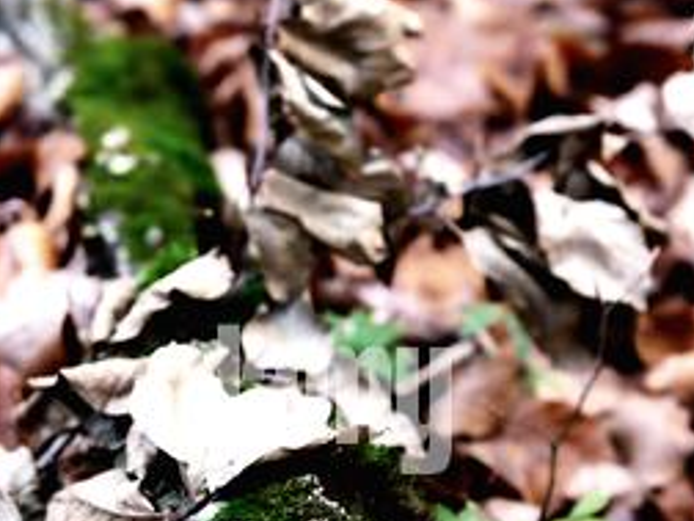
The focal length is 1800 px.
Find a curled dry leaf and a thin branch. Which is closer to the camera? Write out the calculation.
Curled dry leaf: at (218, 417), depth ≈ 62.5 cm
Thin branch: at (574, 420), depth ≈ 79.4 cm
Comparison: 62.5 < 79.4
Closer to the camera: curled dry leaf
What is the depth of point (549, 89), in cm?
98.5
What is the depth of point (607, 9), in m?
1.064
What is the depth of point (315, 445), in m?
0.611
